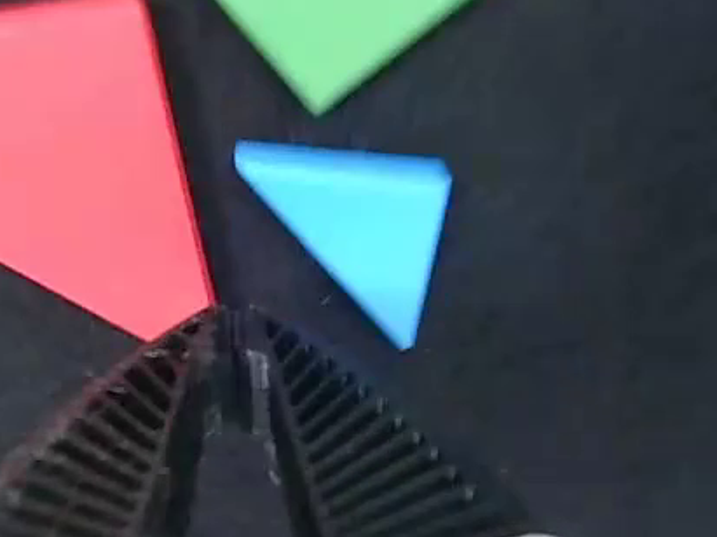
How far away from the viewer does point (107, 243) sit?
0.131 metres

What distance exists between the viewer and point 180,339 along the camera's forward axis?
0.117m

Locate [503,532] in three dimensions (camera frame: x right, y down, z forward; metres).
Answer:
(0.015, 0.028, 0.088)

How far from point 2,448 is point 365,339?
0.239 feet

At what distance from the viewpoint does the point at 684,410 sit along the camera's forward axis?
0.173 m

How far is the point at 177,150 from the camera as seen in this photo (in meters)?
0.126

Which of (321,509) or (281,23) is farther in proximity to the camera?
(281,23)

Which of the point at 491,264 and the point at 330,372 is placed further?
the point at 491,264

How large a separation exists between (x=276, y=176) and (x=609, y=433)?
9.4 centimetres

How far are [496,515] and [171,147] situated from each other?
73 millimetres

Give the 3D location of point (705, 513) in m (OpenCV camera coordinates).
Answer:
(0.077, 0.054, 0.188)

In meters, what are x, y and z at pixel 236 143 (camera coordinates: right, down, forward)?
(-0.020, -0.021, 0.130)

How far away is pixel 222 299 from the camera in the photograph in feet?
0.474

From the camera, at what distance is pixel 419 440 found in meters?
0.101

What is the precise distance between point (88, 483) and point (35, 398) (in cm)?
6.3

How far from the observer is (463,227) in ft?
0.474

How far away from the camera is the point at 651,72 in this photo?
0.449 ft

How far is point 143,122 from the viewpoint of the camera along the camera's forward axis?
0.122 meters

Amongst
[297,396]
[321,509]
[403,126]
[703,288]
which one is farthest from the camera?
[703,288]

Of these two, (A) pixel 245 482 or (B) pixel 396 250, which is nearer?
(B) pixel 396 250

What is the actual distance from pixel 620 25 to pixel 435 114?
3.3 centimetres

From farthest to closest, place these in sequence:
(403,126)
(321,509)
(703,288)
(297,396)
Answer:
(703,288) > (403,126) > (297,396) > (321,509)

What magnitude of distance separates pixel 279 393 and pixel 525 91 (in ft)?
0.216
